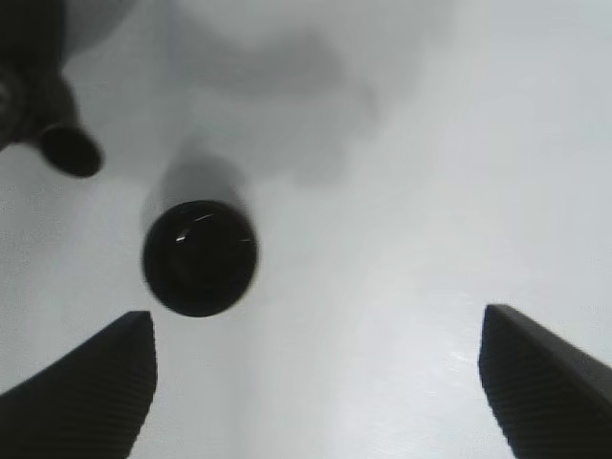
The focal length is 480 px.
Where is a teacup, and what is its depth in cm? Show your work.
Location: (198, 256)
Endpoints: (199, 200), (199, 316)
Size in the image = 316 − 200 = 116 px
Physical size ≈ 6.1 cm
Depth = focal length × physical size ÷ size in the image = 480 × 6.1 ÷ 116 = 25.2 cm
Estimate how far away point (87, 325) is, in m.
0.263
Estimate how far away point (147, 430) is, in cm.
8.2
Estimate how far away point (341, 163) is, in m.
0.257
